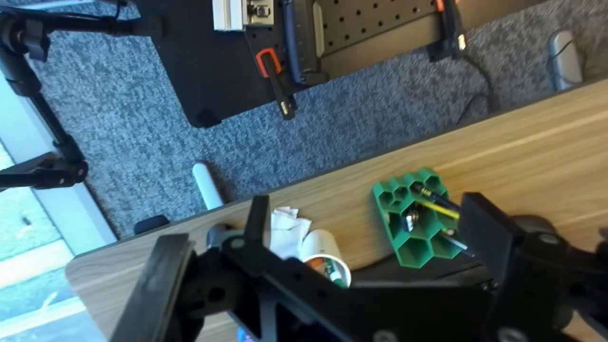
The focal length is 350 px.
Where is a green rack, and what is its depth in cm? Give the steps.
Pixel: (419, 245)
Endpoints: (404, 174), (431, 257)
Apparent size = √((431 - 404)² + (257 - 174)²) = 87 px
True size ≈ 13.8 cm
Depth = focal length × true size / apparent size = 350 × 13.8 / 87 = 55.5 cm
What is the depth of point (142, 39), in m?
1.244
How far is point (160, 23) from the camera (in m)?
0.524
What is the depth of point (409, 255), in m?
0.572
